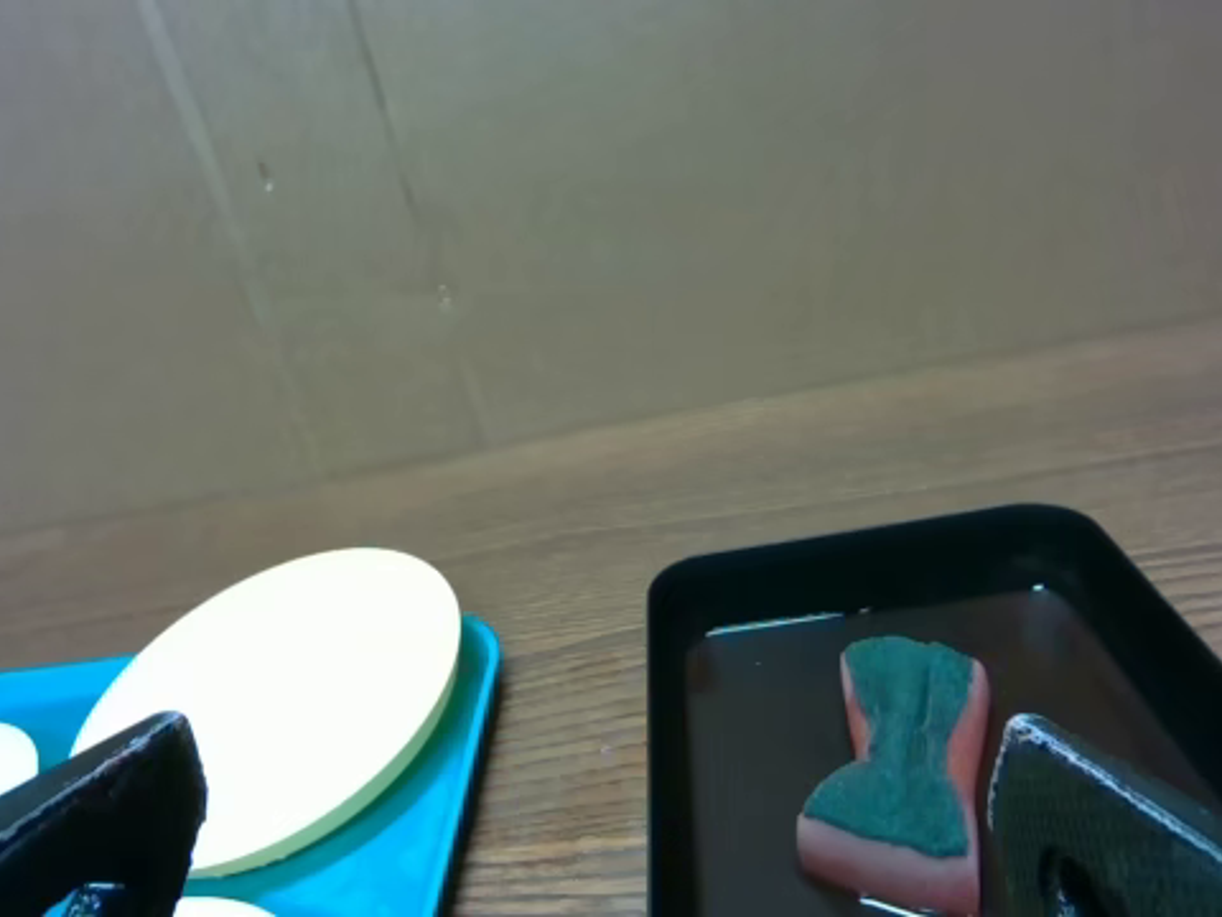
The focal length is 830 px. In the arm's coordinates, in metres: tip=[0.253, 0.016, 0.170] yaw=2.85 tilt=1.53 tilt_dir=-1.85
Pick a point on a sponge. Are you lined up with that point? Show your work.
Sponge: at (887, 818)
Going straight down, the gripper lands: below the image
Offset right in the image ≈ 0.056 m
Offset up in the image ≈ 0.103 m
Image right, in the arm's axes = (cos(yaw), sin(yaw)) = (cos(2.85), sin(2.85)) = (-0.958, 0.287)
Image up, in the arm's axes = (-sin(yaw), cos(yaw)) = (-0.287, -0.958)
Move = offset right × image right + offset up × image up = 0.056 × (-0.958, 0.287) + 0.103 × (-0.287, -0.958) = (-0.083, -0.083) m
Goal = tip + move = (0.253, 0.016) + (-0.083, -0.083) = (0.170, -0.067) m
Length of the move = √((-0.083)² + (-0.083)²) = 0.117 m
Lined up (within 0.02 m)? 0.117 ≥ 0.02, so no
